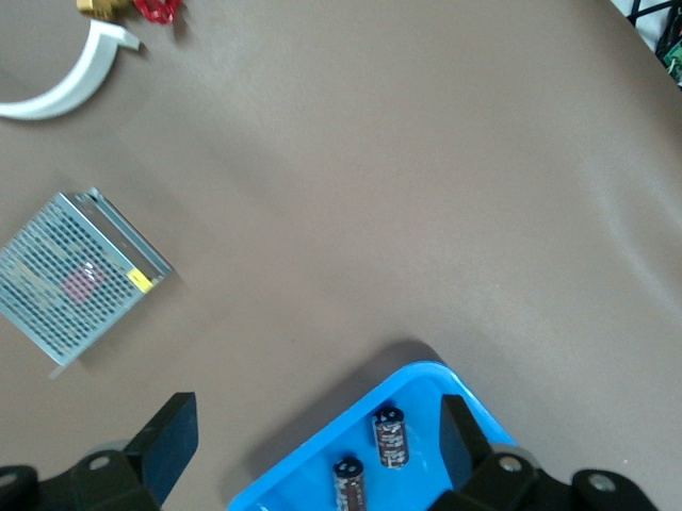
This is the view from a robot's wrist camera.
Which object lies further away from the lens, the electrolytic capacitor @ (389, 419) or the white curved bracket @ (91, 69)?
electrolytic capacitor

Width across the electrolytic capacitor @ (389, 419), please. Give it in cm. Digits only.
2.7

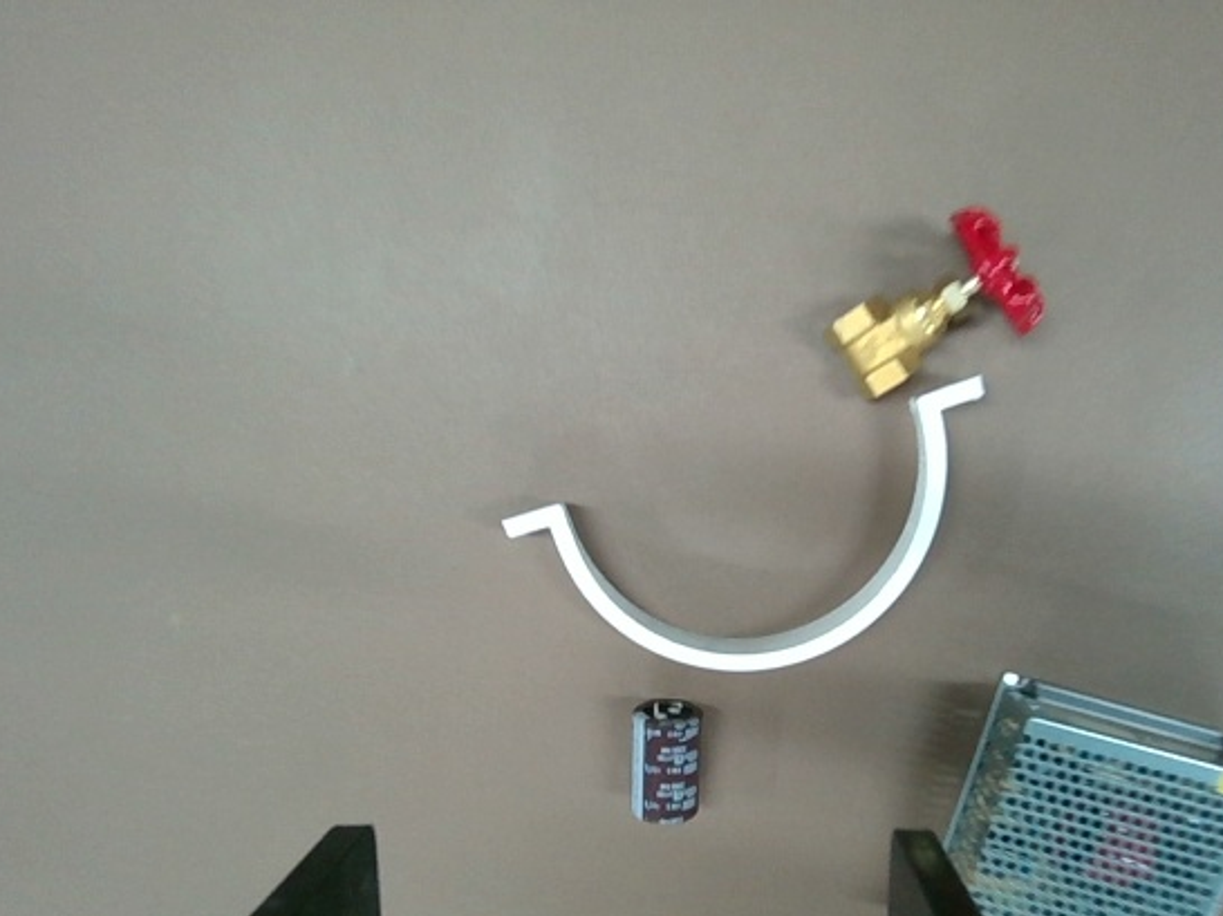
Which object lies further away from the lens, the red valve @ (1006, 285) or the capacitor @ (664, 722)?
capacitor

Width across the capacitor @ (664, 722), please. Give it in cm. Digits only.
2.7

